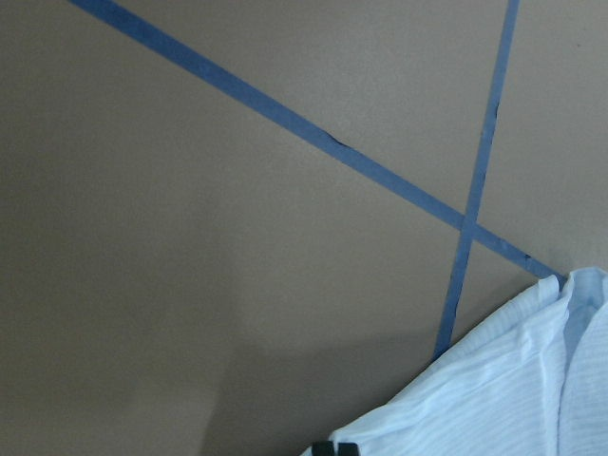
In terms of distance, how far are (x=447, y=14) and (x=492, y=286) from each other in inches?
6.48

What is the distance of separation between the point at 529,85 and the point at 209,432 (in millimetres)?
287

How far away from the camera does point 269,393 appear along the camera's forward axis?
0.607 ft

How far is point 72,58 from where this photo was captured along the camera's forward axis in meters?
0.164

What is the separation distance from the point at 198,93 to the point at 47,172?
2.59 inches

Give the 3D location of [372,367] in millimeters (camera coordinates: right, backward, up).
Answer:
(33, -210, -65)

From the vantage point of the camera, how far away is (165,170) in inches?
6.85

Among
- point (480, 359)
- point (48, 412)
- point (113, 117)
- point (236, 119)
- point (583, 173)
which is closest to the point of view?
point (48, 412)

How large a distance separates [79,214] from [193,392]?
7.9 cm

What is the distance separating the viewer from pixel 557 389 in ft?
0.857

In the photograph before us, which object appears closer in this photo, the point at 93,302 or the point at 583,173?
the point at 93,302

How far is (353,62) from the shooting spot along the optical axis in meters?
0.228

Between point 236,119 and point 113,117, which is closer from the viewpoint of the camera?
point 113,117

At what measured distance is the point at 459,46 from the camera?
0.879 feet

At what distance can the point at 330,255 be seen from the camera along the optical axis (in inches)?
8.12

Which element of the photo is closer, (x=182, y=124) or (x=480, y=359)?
(x=182, y=124)

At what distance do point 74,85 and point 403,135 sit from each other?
0.157 meters

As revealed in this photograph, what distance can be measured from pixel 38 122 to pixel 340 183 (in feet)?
0.417

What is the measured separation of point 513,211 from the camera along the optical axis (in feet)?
0.897

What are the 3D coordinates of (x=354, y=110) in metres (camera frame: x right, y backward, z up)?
(0.026, -0.224, 0.061)

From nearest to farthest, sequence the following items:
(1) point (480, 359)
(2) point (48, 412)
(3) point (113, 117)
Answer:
(2) point (48, 412) → (3) point (113, 117) → (1) point (480, 359)

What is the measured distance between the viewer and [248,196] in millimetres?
190

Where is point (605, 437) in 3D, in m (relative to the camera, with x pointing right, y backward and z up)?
(0.182, -0.264, -0.125)
